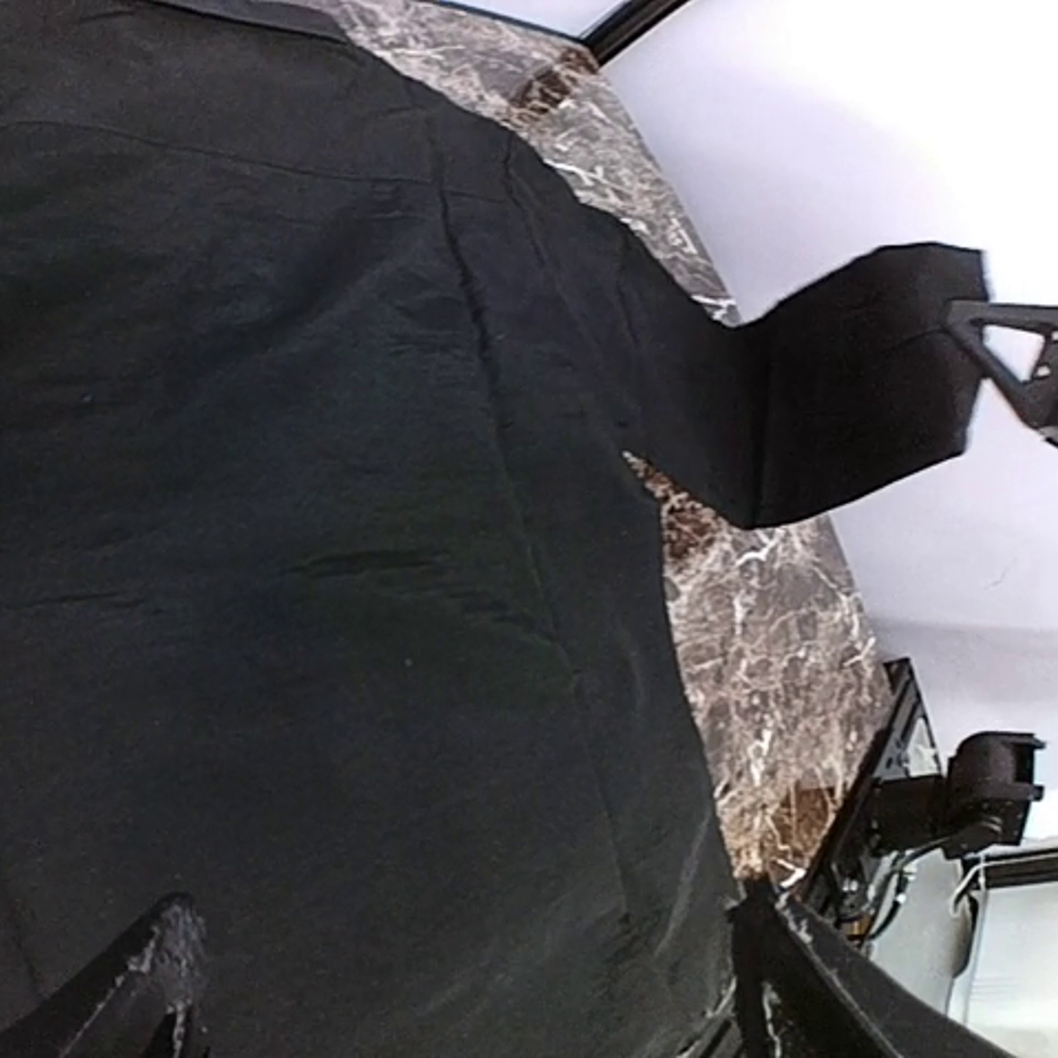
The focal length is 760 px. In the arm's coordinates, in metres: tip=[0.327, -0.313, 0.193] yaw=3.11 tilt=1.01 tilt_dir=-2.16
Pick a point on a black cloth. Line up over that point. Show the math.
Black cloth: pixel (217, 378)
Spot straight below the gripper: (133, 855)
Offset right in the picture ≈ 0.011 m
Offset up in the picture ≈ 0.179 m
Picture right, in the arm's axes = (cos(yaw), sin(yaw)) = (cos(3.11), sin(3.11)) = (-1.000, 0.032)
Picture up, in the arm's axes = (-sin(yaw), cos(yaw)) = (-0.032, -1.000)
Move = offset right · picture right + offset up · picture up = 0.011 · (-1.000, 0.032) + 0.179 · (-0.032, -1.000) = (-0.017, -0.179) m
Goal = tip + move = (0.327, -0.313) + (-0.017, -0.179) = (0.310, -0.492) m
Distance to move = √((-0.017)² + (-0.179)²) = 0.180 m
Lined up before moving (within 0.02 m)? 0.180 ≥ 0.02, so no
